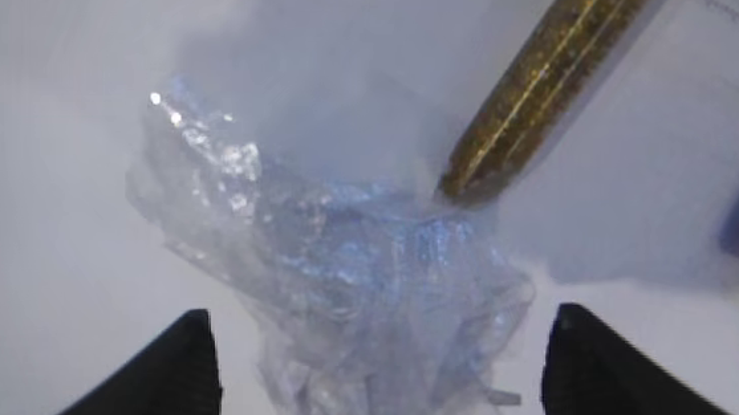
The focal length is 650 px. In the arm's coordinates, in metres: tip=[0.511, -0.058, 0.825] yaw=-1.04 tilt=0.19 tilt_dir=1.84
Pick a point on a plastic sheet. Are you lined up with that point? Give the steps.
Plastic sheet: at (341, 320)
Where the gripper would land: (401, 245)
Gap right in the image: about -0.015 m
Gap up in the image: about -0.021 m
Image right, in the arm's axes = (cos(yaw), sin(yaw)) = (cos(-1.04), sin(-1.04)) = (0.506, -0.862)
Image up, in the arm's axes = (-sin(yaw), cos(yaw)) = (0.862, 0.506)
Move = gap right * image right + gap up * image up = -0.015 * (0.506, -0.862) + (-0.021) * (0.862, 0.506) = (-0.026, 0.002) m
Goal = tip + move = (0.511, -0.058) + (-0.026, 0.002) = (0.485, -0.056) m
Distance to move = sqrt((-0.026)^2 + 0.002^2) = 0.026 m
Lined up (within 0.02 m)? 0.026 >= 0.02, so no
